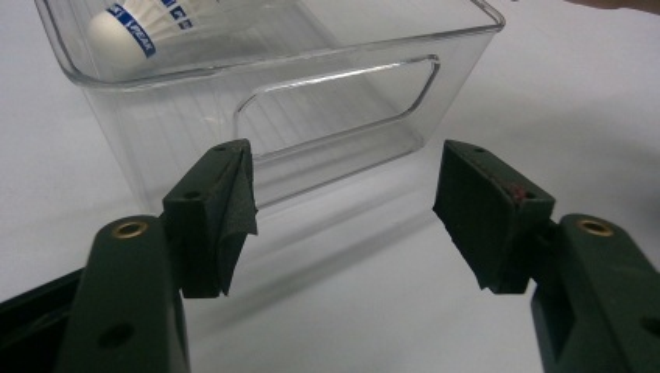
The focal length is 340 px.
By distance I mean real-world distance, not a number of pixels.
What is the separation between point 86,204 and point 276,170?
0.265 feet

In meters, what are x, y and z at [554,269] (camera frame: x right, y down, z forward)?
(0.048, 0.018, 0.071)

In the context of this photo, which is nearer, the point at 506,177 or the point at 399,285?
the point at 506,177

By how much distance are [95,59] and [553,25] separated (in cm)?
42.3

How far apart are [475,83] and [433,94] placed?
125 millimetres

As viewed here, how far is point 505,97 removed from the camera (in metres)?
0.25

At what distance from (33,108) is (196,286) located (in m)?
0.15

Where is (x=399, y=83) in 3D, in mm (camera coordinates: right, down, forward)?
(49, -72, 234)

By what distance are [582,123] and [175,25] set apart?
0.29 meters

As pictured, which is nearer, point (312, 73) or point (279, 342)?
point (312, 73)

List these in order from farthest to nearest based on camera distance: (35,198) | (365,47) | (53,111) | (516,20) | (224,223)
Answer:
(516,20), (53,111), (35,198), (365,47), (224,223)

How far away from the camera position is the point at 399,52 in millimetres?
114

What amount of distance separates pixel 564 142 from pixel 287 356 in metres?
0.23

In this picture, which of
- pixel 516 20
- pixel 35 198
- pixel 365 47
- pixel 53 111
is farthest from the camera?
pixel 516 20

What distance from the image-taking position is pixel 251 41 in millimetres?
225

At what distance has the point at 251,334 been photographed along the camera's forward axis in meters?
0.12

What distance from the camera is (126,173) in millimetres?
104

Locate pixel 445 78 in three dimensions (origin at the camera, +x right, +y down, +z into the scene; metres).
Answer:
(0.052, -0.048, 0.149)

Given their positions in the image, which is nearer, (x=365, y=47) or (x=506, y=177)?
(x=506, y=177)

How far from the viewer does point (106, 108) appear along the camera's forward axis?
0.08 m

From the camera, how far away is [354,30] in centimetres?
26.4

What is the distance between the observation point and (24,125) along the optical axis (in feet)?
0.50

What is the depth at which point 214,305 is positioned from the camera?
125 millimetres
